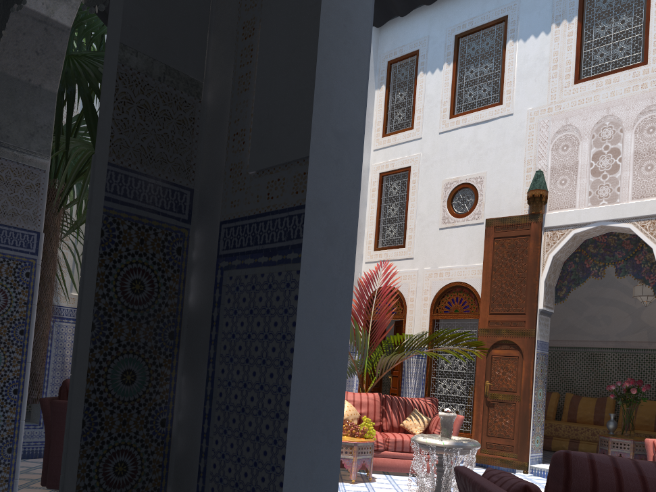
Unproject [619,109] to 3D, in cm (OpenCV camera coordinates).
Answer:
(264, -122, 564)

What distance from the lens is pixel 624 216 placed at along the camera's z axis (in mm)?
5349

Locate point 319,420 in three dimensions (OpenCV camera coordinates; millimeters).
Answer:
(-17, 326, 1081)

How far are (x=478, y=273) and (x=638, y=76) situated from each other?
2238mm

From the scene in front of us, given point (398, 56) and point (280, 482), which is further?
point (398, 56)

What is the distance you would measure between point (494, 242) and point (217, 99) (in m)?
4.85

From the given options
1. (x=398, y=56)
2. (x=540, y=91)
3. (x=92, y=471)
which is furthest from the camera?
(x=398, y=56)

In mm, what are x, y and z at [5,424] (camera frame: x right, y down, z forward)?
(-1243, 681, 2198)

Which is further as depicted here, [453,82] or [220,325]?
[453,82]

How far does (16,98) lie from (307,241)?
1.80 meters

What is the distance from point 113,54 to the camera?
1.47m

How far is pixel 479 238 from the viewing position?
634 cm

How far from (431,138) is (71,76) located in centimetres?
483

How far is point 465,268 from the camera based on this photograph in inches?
250

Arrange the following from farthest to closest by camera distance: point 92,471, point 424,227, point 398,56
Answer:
point 398,56
point 424,227
point 92,471

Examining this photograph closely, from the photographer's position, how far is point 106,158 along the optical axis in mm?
1407

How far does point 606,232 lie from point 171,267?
5100mm

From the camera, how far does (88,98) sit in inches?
108

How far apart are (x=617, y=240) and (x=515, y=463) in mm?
2301

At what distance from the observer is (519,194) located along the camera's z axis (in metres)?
6.13

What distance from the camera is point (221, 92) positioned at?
1679mm

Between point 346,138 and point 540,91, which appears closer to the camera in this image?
point 346,138

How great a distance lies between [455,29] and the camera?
23.5 feet
